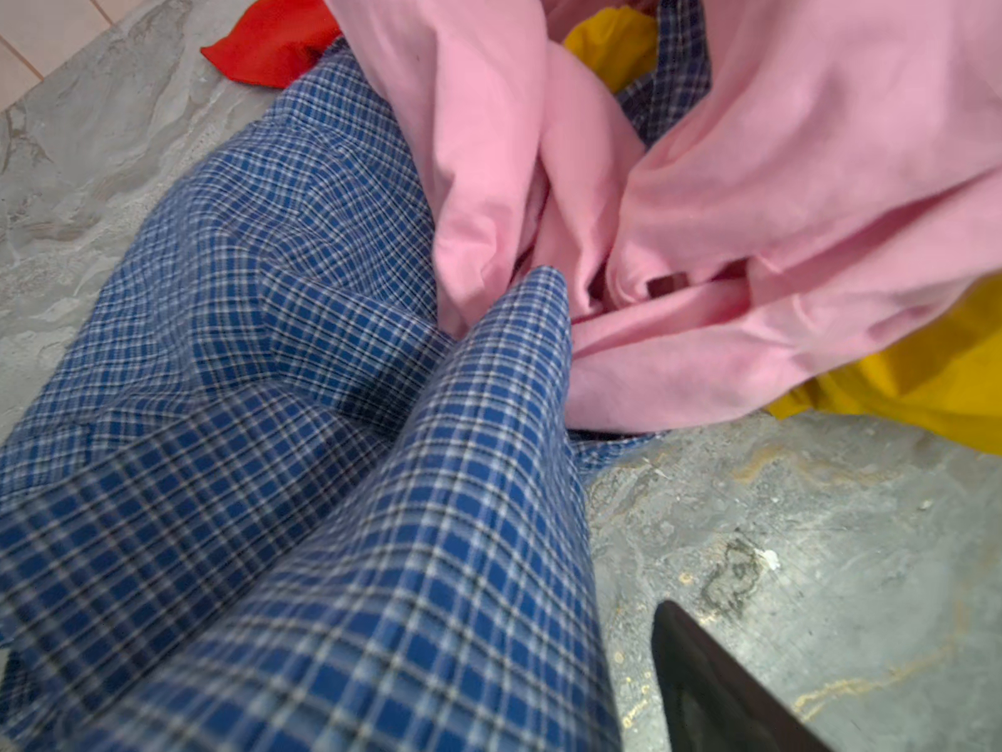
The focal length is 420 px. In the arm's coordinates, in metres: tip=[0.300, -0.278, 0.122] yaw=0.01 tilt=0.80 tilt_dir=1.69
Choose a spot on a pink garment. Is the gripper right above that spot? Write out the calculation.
Pink garment: at (870, 168)
Where the gripper would land: (496, 580)
Error right in the picture ≈ 0.083 m
Error up in the picture ≈ 0.081 m
Picture right, in the arm's axes = (cos(yaw), sin(yaw)) = (cos(0.01), sin(0.01)) = (1.000, 0.010)
Picture up, in the arm's axes = (-sin(yaw), cos(yaw)) = (-0.010, 1.000)
Move = error right × picture right + error up × picture up = 0.083 × (1.000, 0.010) + 0.081 × (-0.010, 1.000) = (0.082, 0.082) m
New position = tip + move = (0.300, -0.278) + (0.082, 0.082) = (0.382, -0.196) m
Distance to move = √(0.082² + 0.082²) = 0.116 m
Lined up (within 0.02 m)? 0.116 ≥ 0.02, so no
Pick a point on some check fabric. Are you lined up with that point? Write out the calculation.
Check fabric: at (273, 539)
Where the gripper would land: (496, 580)
Error right in the picture ≈ -0.057 m
Error up in the picture ≈ 0.019 m
Picture right, in the arm's axes = (cos(yaw), sin(yaw)) = (cos(0.01), sin(0.01)) = (1.000, 0.010)
Picture up, in the arm's axes = (-sin(yaw), cos(yaw)) = (-0.010, 1.000)
Move = error right × picture right + error up × picture up = -0.057 × (1.000, 0.010) + 0.019 × (-0.010, 1.000) = (-0.057, 0.018) m
New position = tip + move = (0.300, -0.278) + (-0.057, 0.018) = (0.243, -0.260) m
Distance to move = √((-0.057)² + 0.018²) = 0.060 m
Lined up (within 0.02 m)? 0.060 ≥ 0.02, so no
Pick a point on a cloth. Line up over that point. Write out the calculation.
Cloth: at (282, 35)
Where the gripper would land: (496, 580)
Error right in the picture ≈ -0.138 m
Error up in the picture ≈ 0.324 m
Picture right, in the arm's axes = (cos(yaw), sin(yaw)) = (cos(0.01), sin(0.01)) = (1.000, 0.010)
Picture up, in the arm's axes = (-sin(yaw), cos(yaw)) = (-0.010, 1.000)
Move = error right × picture right + error up × picture up = -0.138 × (1.000, 0.010) + 0.324 × (-0.010, 1.000) = (-0.141, 0.323) m
New position = tip + move = (0.300, -0.278) + (-0.141, 0.323) = (0.159, 0.045) m
Distance to move = √((-0.141)² + 0.323²) = 0.352 m
Lined up before the move (within 0.02 m)? 0.352 ≥ 0.02, so no
